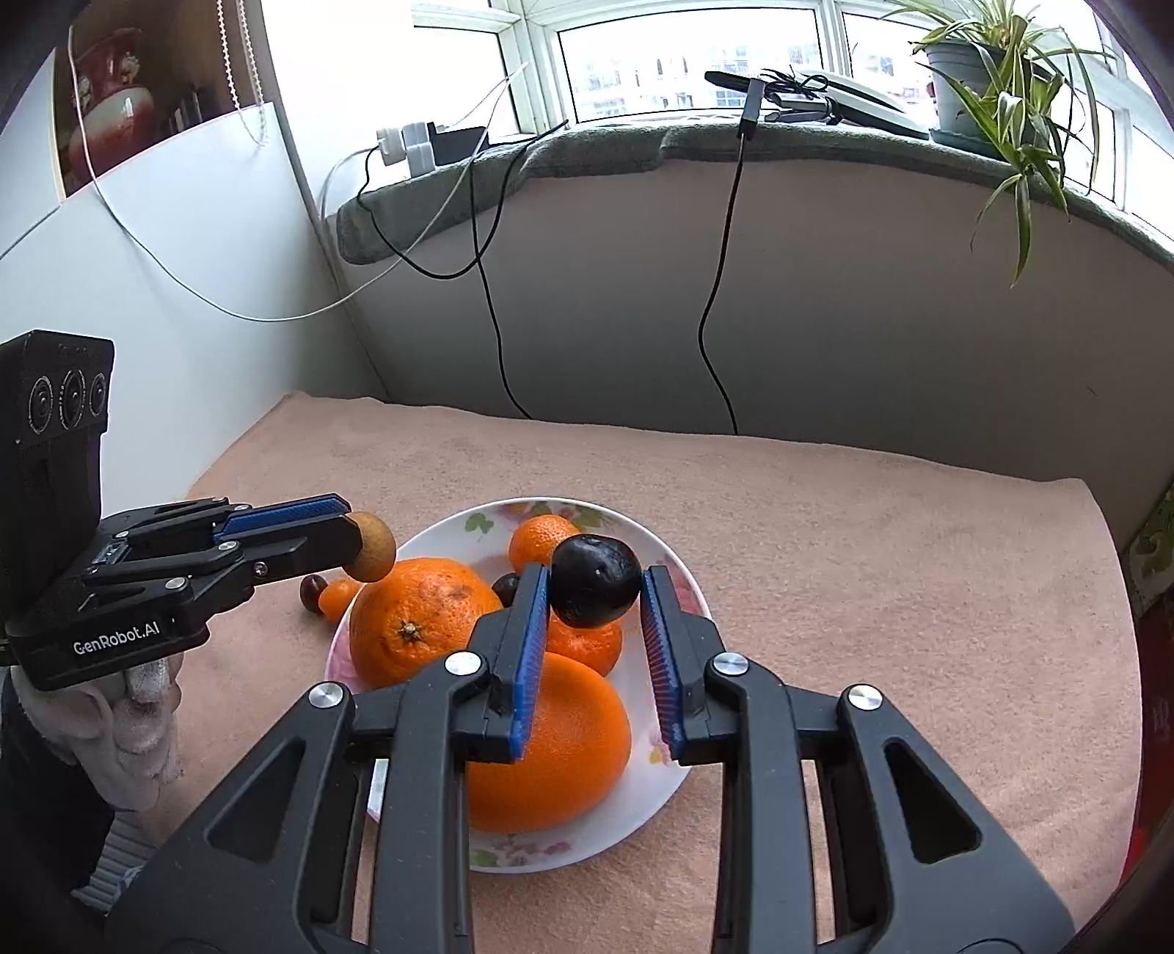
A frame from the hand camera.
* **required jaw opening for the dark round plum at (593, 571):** 0.9 inches
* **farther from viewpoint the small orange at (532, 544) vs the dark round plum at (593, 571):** The small orange
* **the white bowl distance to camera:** 9.1 inches
